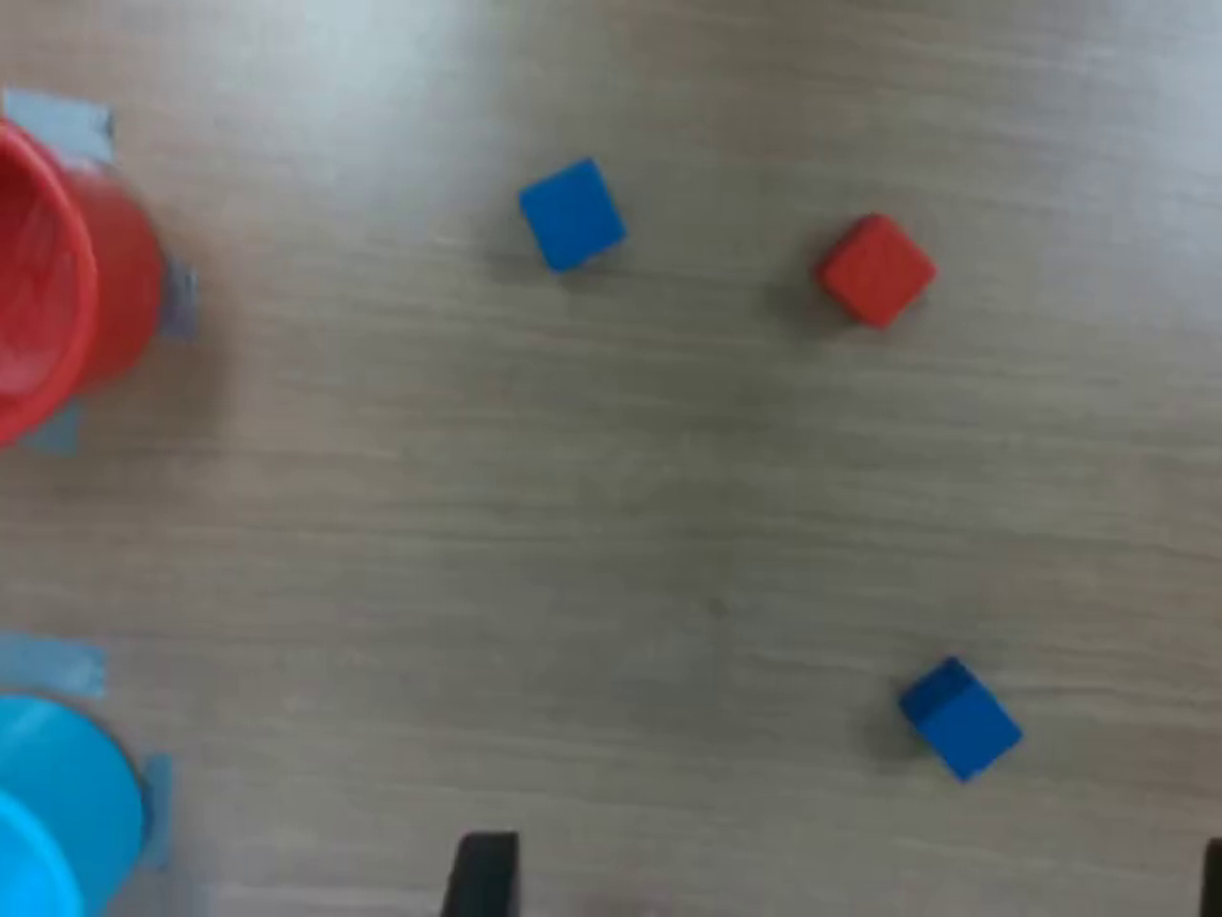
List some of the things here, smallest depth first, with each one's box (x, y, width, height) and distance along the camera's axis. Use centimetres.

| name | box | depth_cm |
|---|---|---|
| red cup | [0, 120, 166, 325] | 29.6 |
| blue cup | [0, 695, 145, 222] | 34.6 |
| blue cube | [519, 159, 107, 114] | 34.7 |
| red cube | [815, 214, 123, 115] | 35.2 |
| blue tape | [2, 90, 113, 74] | 36.3 |
| blue tape | [160, 256, 39, 84] | 37.3 |
| blue tape | [21, 401, 61, 56] | 38.0 |
| blue cube | [899, 657, 123, 124] | 38.1 |
| blue tape | [0, 632, 107, 67] | 39.3 |
| blue tape | [143, 753, 31, 116] | 40.0 |

